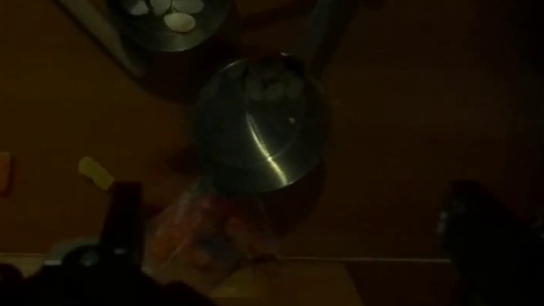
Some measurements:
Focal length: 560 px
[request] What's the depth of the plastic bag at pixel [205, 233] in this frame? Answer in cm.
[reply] 37.2 cm
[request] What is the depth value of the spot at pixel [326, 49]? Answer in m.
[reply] 0.362 m
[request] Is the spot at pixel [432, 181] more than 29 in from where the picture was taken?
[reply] no
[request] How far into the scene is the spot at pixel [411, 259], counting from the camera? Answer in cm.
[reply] 44.4 cm
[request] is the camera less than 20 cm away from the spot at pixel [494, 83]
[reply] no
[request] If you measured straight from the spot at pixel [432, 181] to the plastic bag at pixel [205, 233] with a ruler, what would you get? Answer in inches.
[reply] 6.6 in
